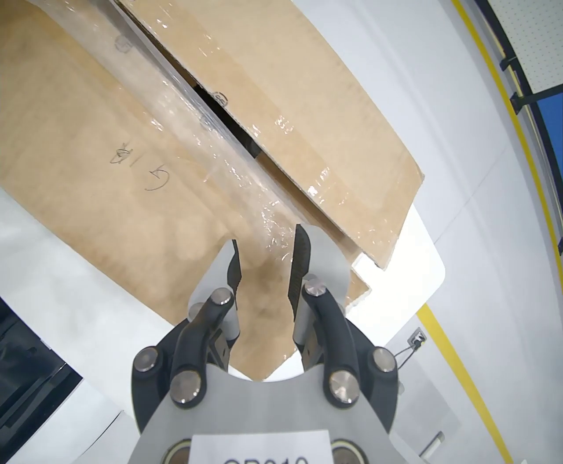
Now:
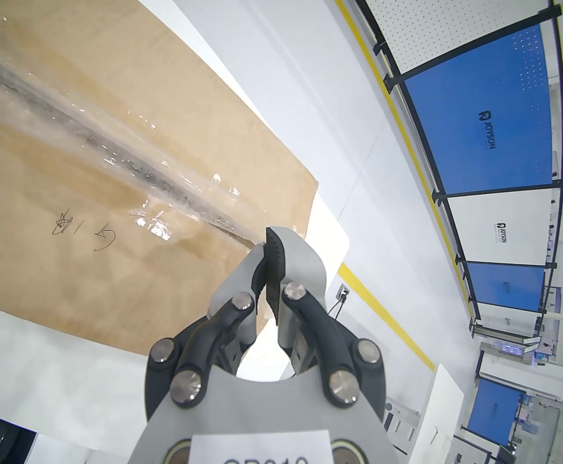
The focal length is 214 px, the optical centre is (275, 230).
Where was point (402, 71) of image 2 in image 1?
[534, 90]
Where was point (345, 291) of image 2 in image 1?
[421, 338]
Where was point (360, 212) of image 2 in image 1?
[457, 249]
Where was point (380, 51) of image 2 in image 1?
[508, 66]
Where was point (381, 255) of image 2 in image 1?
[477, 307]
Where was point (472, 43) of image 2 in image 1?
out of view
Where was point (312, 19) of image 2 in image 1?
[428, 28]
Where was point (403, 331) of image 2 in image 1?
[485, 410]
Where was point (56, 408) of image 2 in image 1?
[99, 354]
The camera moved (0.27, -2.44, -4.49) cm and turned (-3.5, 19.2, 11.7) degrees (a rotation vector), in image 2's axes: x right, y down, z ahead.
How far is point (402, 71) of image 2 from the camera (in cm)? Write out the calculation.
Match in image 1: (534, 90)
Lens distortion: too large to triangulate
Estimated depth ≈ 175.6 cm
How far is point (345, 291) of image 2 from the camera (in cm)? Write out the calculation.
Match in image 1: (421, 338)
Lens distortion: too large to triangulate
Estimated depth ≈ 140.6 cm
